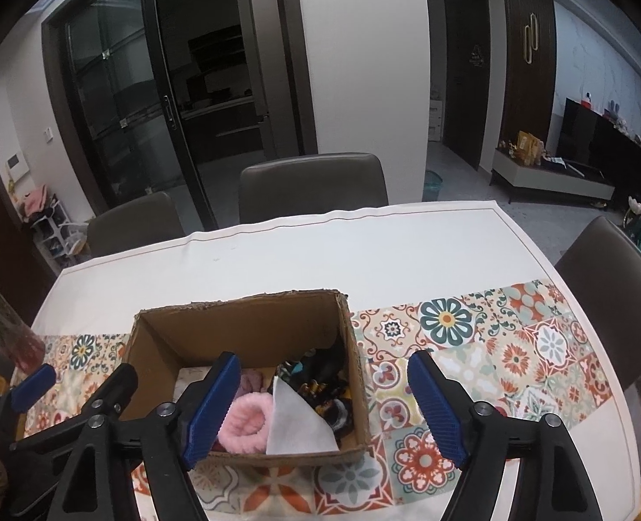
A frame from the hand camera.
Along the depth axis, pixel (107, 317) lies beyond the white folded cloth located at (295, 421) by 24.2 centimeters.
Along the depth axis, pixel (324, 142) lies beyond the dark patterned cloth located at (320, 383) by 103.3 centimeters.
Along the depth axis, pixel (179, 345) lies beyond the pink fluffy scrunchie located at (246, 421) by 4.2 centimeters.
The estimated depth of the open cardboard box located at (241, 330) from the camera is 28.4 centimeters.
